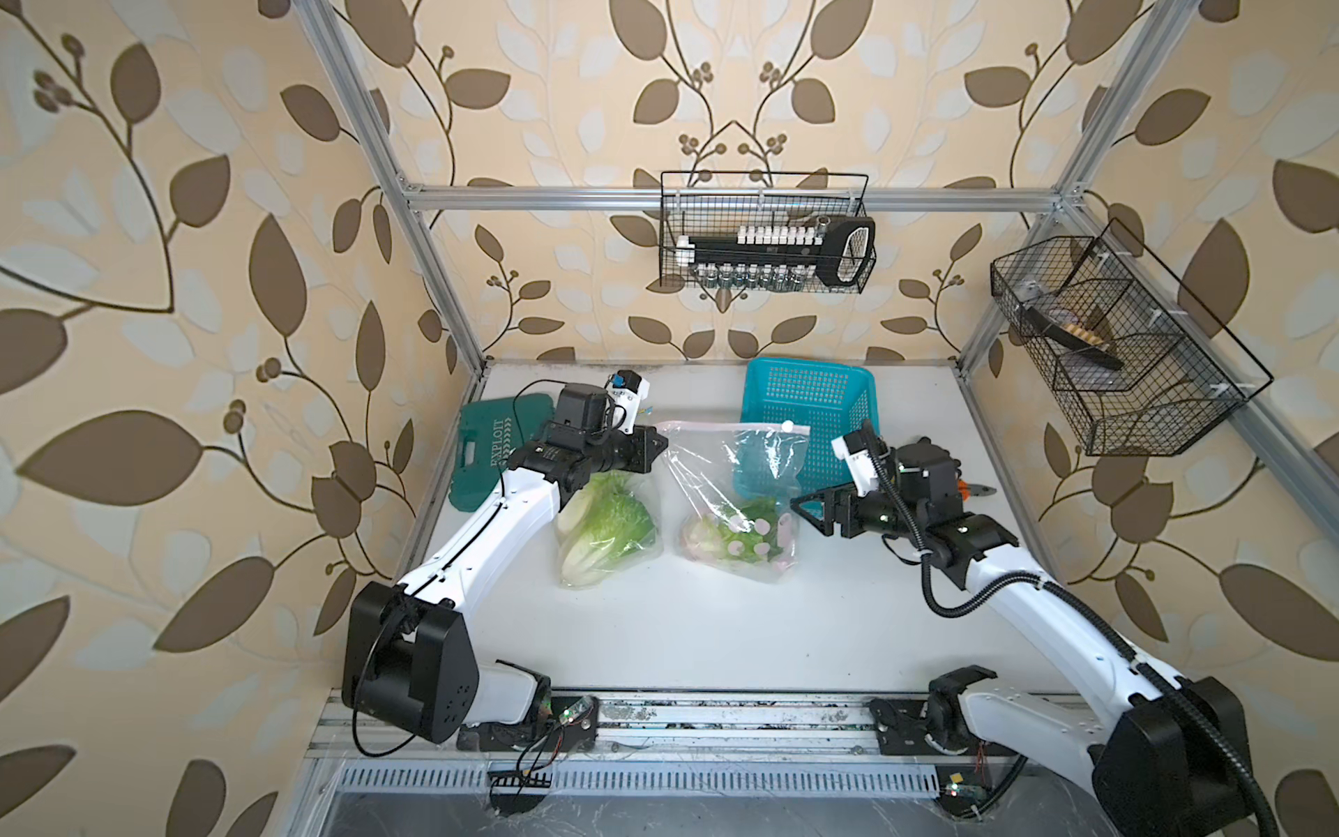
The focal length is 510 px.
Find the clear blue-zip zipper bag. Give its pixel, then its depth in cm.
(625, 542), 85.0 cm
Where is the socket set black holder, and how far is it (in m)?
(839, 250), 0.849 m
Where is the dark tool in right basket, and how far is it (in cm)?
(1034, 318), 77.3 cm
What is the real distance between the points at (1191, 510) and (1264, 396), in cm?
18.1
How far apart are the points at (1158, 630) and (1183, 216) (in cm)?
59.4
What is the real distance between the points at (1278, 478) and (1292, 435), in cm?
5.2
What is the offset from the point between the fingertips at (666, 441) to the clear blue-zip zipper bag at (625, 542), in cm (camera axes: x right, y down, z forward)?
-6.9, 16.8, 2.2
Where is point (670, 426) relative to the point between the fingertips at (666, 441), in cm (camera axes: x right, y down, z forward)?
0.7, -2.5, 0.1
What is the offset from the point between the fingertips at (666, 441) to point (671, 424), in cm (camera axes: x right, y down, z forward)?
0.8, -2.8, -0.1
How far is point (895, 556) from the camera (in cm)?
70.0
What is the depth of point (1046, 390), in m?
0.766
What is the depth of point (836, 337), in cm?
119.7
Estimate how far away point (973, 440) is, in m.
1.080
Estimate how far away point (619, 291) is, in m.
1.110
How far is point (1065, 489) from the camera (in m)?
0.948
